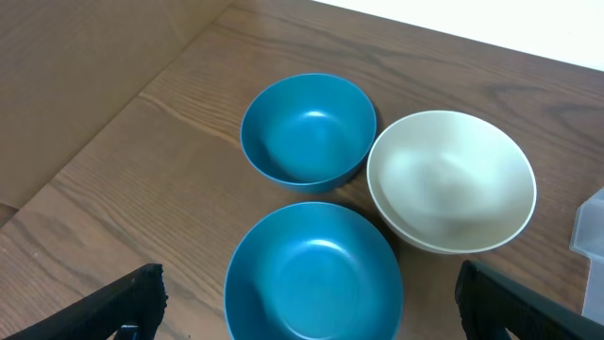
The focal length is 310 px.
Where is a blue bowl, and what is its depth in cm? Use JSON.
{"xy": [313, 283], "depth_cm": 34.1}
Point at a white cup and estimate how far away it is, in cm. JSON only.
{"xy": [451, 176], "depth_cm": 38.9}
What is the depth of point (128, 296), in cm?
7.7
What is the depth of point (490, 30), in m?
0.48
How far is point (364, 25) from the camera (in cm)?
55.2
